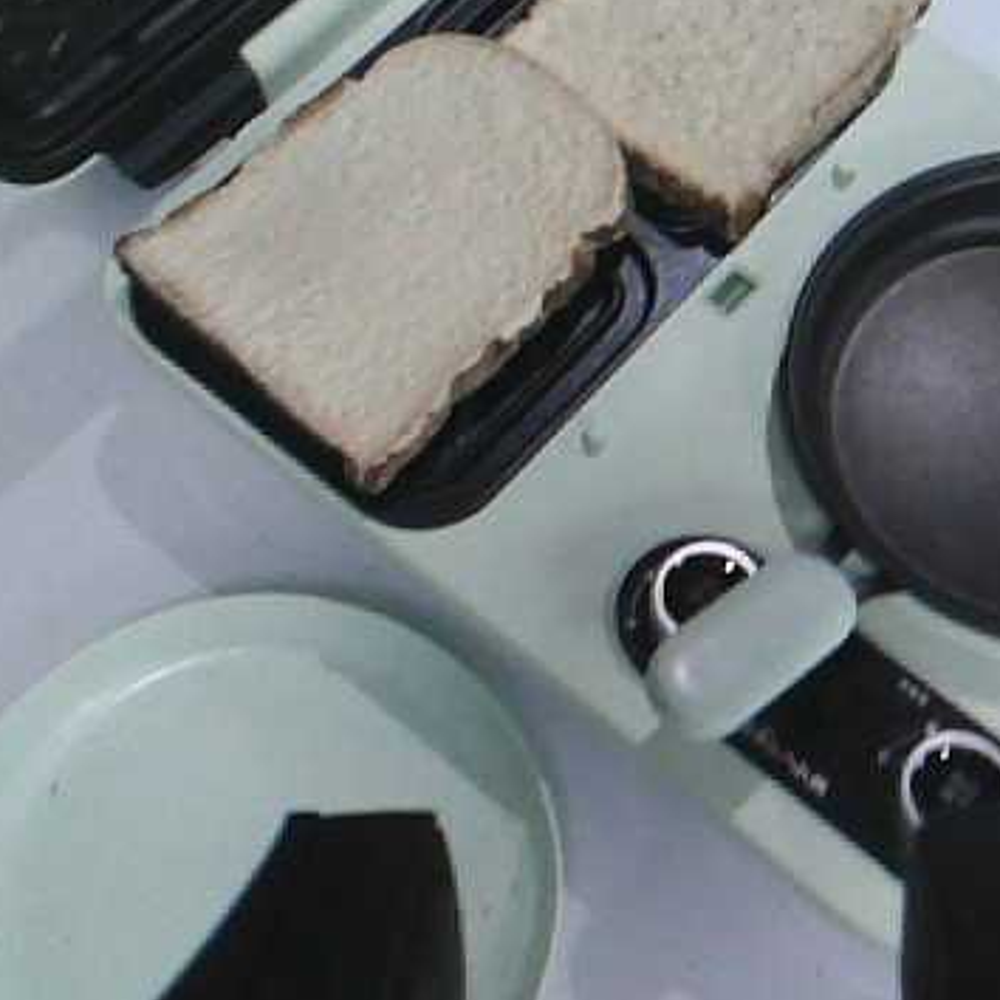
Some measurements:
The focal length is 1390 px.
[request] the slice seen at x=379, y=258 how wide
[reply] about 5.2 in
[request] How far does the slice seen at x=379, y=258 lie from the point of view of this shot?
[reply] about 16.4 in
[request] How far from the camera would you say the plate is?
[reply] about 16.8 in
